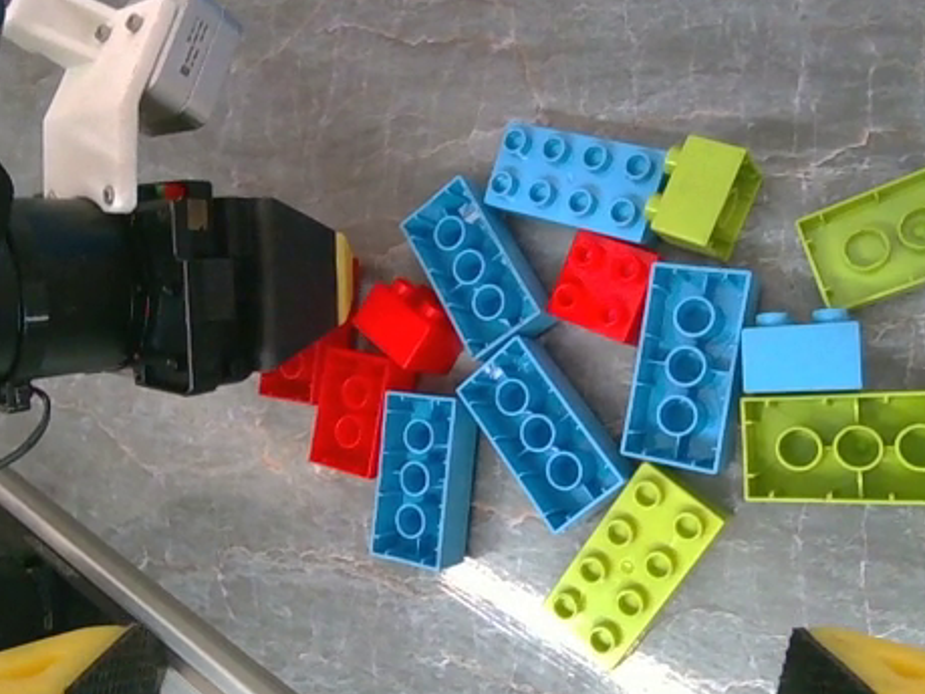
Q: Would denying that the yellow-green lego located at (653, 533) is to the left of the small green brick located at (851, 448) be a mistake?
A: yes
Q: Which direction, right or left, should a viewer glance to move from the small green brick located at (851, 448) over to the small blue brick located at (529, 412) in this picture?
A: left
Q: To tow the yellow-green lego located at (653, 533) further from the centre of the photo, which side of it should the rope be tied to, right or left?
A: right
